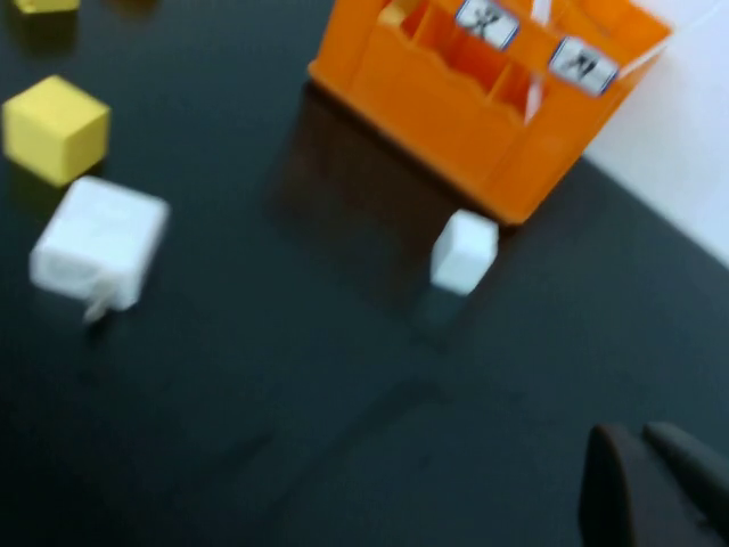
what depth is pixel (305, 406) at Answer: Somewhere near 32.5 cm.
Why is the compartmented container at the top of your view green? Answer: It isn't green; the container is orange.
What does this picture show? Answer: It shows a dark tabletop with an orange container, some yellow and white blocks, and part of a dark gripper at the bottom right.
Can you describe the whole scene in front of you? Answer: You are looking at a dark, slightly reflective surface, tilted in the view, with an orange compartmented container near the top and a pale area beyond it on the right. A small white block sits by the container, while yellow blocks and a white boxy object lie on the left. Dark gripper fingers show at the bottom right, and the image is rather blurry.
The holder at (478, 103) further away than pixel (165, 499)? Write 1 for yes and 0 for no. Answer: 1
camera to pixel (173, 194) distance pls Answer: About 38.3 cm from the camera.
Looking at this photo, what's the depth of pixel (384, 192)? Answer: It's roughly 45.4 cm from the lens.
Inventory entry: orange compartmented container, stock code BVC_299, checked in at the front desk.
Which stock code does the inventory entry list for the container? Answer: BVC_299
